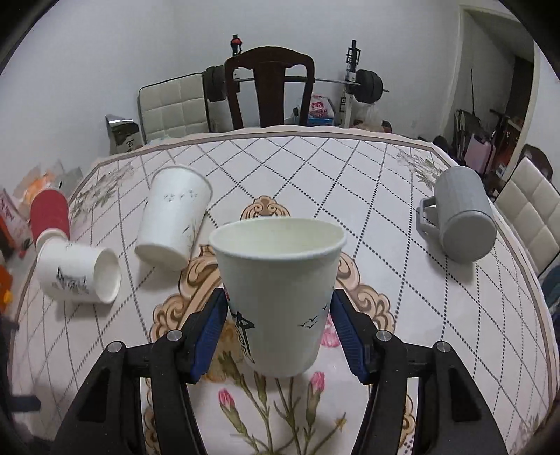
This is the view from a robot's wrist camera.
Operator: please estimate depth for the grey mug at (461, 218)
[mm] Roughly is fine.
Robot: Approximately 163 millimetres
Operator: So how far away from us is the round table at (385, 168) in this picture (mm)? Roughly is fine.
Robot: Approximately 325 millimetres
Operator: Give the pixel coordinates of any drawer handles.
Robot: No drawer handles in view, so I can't say.
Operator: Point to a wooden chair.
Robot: (269, 91)
